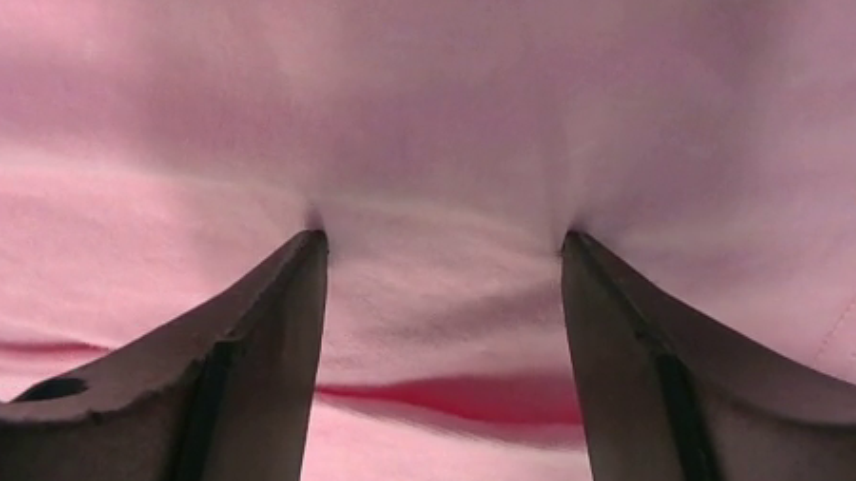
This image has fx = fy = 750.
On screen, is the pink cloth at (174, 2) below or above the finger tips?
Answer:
The pink cloth at (174, 2) appears above the finger tips in the picture.
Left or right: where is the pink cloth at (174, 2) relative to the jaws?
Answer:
The answer is left.
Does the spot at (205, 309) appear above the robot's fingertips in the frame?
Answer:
No.
